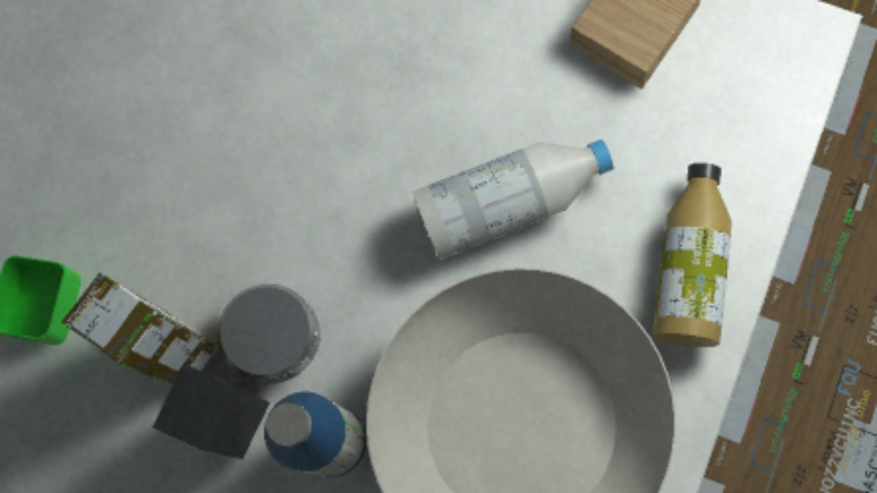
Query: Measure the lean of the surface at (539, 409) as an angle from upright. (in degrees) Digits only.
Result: 90
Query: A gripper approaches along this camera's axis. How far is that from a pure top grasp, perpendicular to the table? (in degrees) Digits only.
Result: 15
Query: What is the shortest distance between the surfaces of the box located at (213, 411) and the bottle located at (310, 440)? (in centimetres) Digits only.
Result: 3.6
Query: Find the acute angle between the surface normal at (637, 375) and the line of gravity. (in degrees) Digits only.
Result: 53
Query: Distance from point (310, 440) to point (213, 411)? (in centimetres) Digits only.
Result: 9.8
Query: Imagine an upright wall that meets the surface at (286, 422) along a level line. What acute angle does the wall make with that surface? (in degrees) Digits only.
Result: 90
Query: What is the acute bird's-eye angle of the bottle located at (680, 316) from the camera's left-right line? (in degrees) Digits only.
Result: 81
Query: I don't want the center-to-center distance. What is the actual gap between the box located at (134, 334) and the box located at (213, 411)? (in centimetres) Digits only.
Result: 2.3
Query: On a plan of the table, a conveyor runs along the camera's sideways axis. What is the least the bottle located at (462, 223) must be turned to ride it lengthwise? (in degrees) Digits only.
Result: 21
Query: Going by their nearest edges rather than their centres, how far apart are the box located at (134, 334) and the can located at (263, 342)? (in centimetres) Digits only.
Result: 0.7
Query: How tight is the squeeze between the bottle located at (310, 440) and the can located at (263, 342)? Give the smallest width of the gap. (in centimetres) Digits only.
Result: 3.7
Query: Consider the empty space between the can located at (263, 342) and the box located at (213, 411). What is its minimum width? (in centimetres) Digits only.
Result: 1.1
